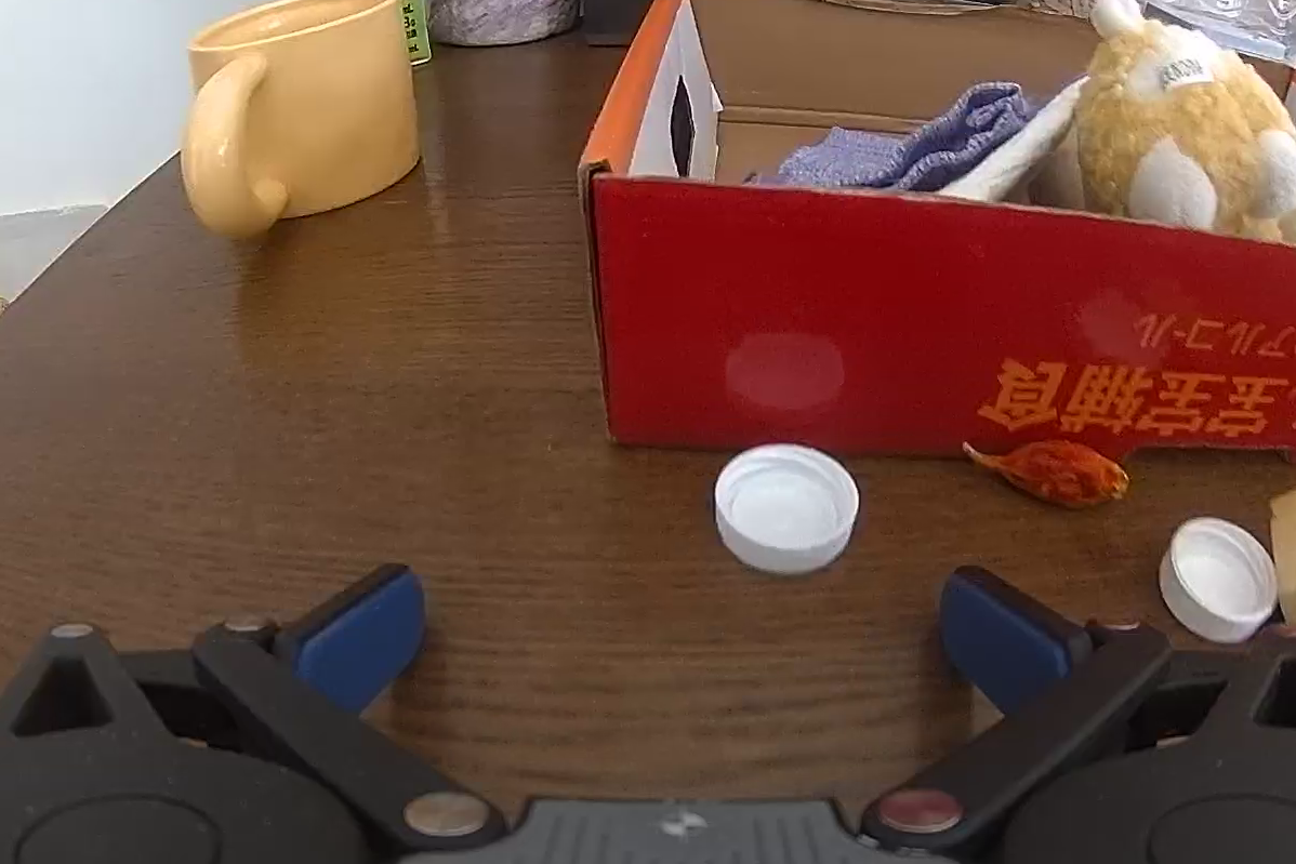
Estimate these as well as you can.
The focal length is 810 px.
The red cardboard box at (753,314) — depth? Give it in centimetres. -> Approx. 16.2 centimetres
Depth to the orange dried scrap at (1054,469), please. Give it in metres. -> Approx. 0.173 metres
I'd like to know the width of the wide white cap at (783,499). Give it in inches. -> Approx. 1.2 inches
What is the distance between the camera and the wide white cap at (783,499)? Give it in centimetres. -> Approx. 16.7 centimetres
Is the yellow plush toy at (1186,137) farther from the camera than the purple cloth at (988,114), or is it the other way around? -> The purple cloth
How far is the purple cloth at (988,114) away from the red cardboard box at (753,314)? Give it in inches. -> Approx. 3.8 inches
